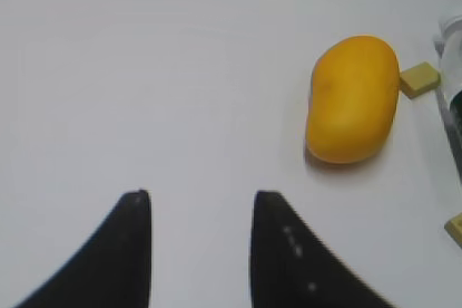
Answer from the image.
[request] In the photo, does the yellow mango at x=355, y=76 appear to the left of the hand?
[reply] no
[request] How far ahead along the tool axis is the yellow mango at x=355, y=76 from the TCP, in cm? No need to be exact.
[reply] The yellow mango at x=355, y=76 is 27 cm ahead.
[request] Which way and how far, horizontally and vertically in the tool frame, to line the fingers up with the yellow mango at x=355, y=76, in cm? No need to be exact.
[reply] You'd move 12 cm right and 6 cm down.
